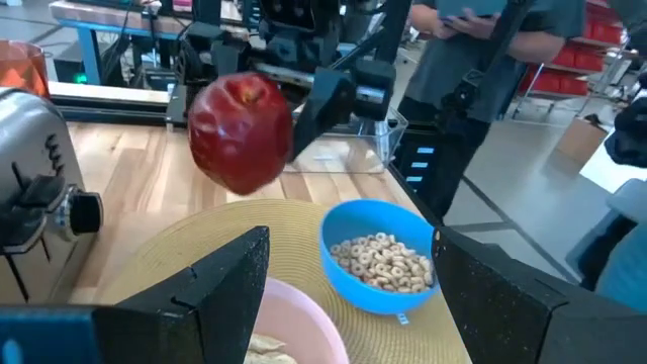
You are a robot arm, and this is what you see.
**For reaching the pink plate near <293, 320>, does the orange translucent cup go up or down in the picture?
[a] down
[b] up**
[a] down

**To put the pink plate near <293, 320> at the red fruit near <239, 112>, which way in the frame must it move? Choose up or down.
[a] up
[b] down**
[a] up

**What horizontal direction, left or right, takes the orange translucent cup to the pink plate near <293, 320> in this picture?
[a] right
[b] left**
[a] right

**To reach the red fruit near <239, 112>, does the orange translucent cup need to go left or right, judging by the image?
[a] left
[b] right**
[b] right

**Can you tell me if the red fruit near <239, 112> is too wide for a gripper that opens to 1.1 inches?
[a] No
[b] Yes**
[b] Yes

